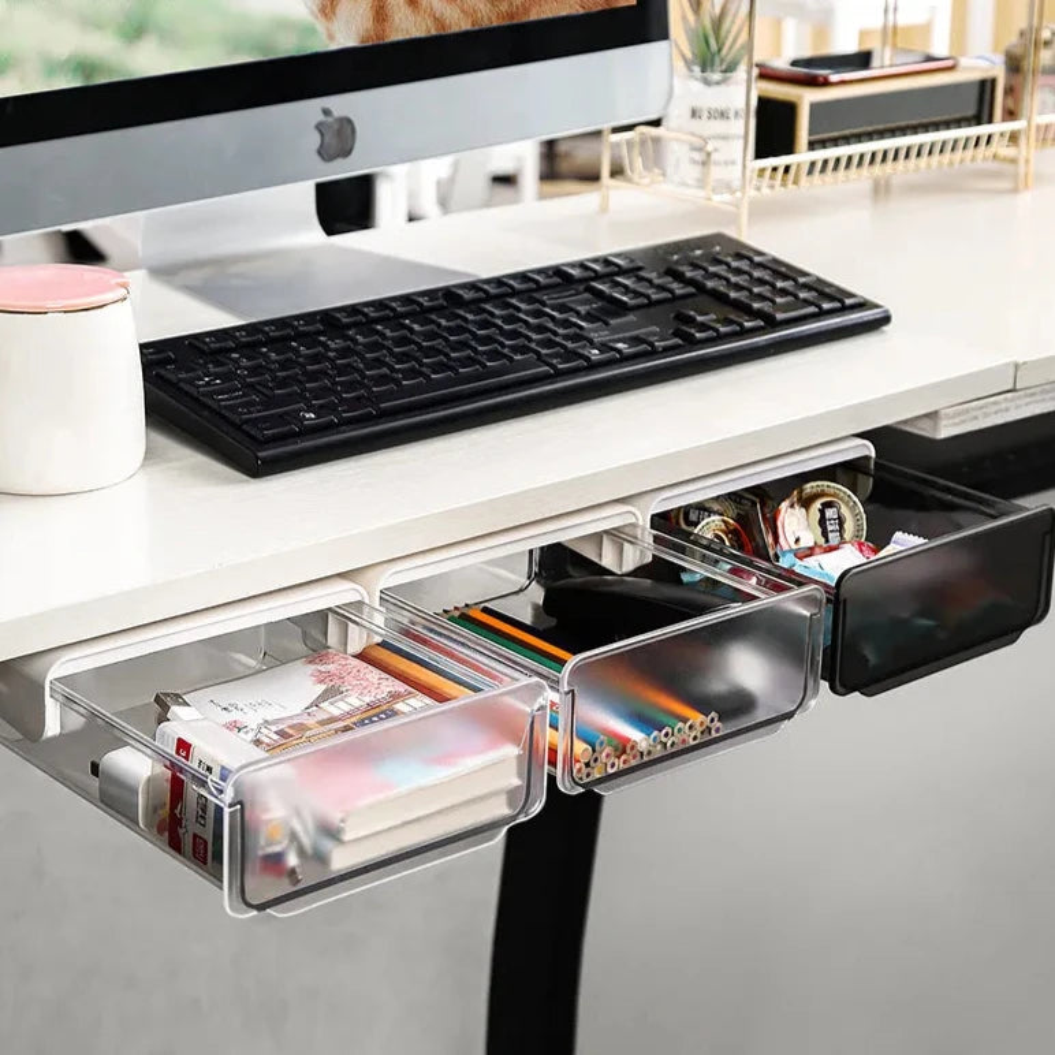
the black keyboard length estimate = 1.3ft
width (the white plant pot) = 0.2ft
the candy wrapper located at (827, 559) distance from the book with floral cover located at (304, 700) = 1.1ft
